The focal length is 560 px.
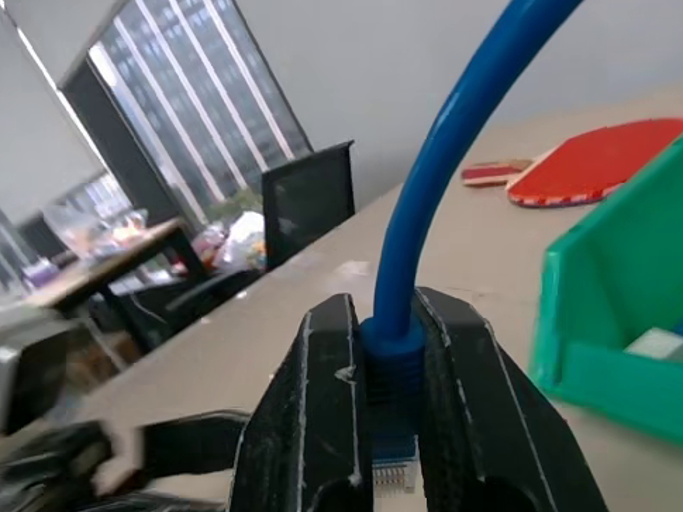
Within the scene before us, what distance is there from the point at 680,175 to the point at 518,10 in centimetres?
24.9

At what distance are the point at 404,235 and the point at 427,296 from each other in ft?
0.069

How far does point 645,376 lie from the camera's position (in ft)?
0.677

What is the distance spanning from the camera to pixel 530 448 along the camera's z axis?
6.1 centimetres

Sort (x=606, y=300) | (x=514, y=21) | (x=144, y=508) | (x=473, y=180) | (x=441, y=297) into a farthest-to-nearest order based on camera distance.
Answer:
(x=473, y=180) > (x=606, y=300) > (x=144, y=508) > (x=441, y=297) > (x=514, y=21)

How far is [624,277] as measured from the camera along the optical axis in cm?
24.3

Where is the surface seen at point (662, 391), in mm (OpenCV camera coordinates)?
(114, 49, 200)

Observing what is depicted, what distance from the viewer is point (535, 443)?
62 mm

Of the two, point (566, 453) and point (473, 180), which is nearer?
point (566, 453)

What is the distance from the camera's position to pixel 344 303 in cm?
8.6

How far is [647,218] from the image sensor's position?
9.92 inches

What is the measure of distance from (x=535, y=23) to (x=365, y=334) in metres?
0.047

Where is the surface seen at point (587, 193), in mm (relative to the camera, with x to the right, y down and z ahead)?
(198, -50, 450)

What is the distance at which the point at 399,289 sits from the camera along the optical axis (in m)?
0.076

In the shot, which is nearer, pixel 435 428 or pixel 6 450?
pixel 435 428

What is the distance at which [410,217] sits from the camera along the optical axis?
0.069 meters

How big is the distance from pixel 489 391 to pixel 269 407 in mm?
27

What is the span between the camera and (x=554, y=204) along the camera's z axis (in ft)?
1.577

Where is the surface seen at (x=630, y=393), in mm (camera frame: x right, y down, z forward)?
(109, 52, 213)

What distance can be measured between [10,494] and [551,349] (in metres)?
0.208

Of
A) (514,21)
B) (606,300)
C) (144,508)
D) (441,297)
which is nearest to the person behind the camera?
(514,21)

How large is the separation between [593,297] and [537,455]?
19.5cm

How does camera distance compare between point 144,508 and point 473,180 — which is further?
point 473,180
